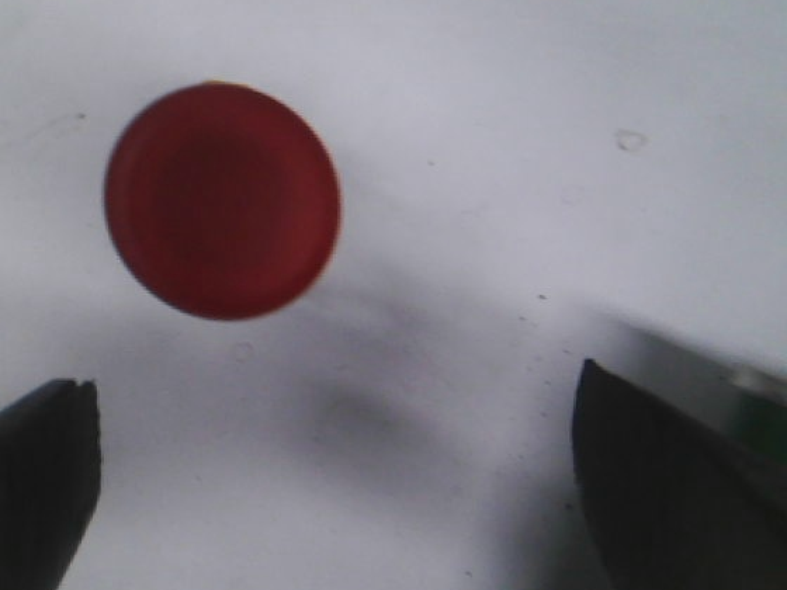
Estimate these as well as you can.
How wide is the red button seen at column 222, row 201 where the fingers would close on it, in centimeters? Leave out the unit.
3.8
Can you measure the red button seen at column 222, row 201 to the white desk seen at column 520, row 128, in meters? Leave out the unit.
0.112
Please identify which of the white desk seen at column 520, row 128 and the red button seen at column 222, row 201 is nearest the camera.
red button
